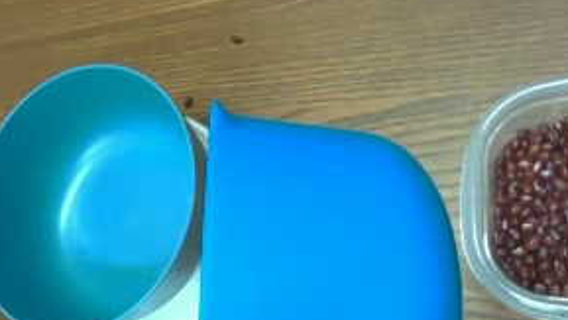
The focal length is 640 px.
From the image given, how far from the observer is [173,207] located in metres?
0.422

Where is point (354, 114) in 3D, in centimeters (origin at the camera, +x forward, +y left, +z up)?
(43.4, -4.5, 2.9)

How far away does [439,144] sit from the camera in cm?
40.8

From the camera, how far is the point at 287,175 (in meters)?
0.109

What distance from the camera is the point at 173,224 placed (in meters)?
0.419

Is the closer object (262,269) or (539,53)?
(262,269)

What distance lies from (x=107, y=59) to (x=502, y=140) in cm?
32.4

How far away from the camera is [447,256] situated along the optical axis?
4.36 inches

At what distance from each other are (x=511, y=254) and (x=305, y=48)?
0.210 meters

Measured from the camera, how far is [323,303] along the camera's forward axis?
9.8 cm

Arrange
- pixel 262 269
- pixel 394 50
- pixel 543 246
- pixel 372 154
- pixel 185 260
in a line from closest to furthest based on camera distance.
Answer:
pixel 262 269 → pixel 372 154 → pixel 543 246 → pixel 185 260 → pixel 394 50

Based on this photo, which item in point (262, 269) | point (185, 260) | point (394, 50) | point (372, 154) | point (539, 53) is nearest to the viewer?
point (262, 269)

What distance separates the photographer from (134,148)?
1.435ft

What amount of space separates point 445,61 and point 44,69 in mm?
334

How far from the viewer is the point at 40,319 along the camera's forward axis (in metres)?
0.367

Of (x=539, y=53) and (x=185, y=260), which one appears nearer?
(x=185, y=260)

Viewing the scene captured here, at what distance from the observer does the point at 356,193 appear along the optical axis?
11.0 cm

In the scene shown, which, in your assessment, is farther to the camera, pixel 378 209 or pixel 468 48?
pixel 468 48

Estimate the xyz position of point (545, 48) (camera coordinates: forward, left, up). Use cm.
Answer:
(40.4, -15.3, 6.5)

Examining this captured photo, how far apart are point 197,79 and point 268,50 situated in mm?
58

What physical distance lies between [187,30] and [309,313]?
1.419 ft

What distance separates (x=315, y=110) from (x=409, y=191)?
33.2 centimetres

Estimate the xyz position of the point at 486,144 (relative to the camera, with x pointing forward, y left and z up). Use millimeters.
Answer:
(330, -99, 7)
